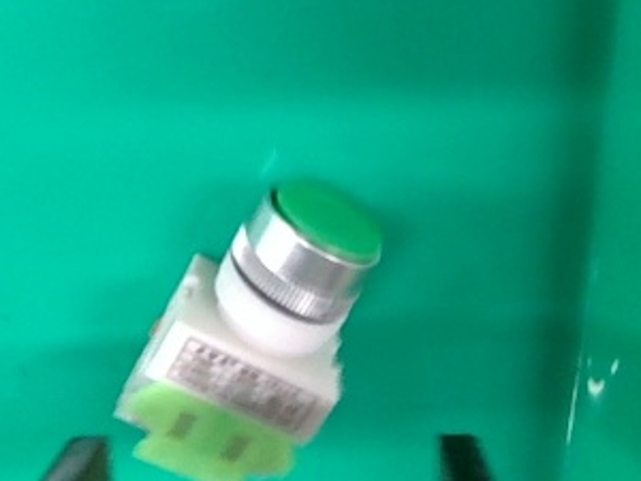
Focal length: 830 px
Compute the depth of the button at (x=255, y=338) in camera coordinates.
0.164 m
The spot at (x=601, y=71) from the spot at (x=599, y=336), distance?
0.059 m
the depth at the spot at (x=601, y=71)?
0.166 m
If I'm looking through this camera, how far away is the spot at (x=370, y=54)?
0.165 m
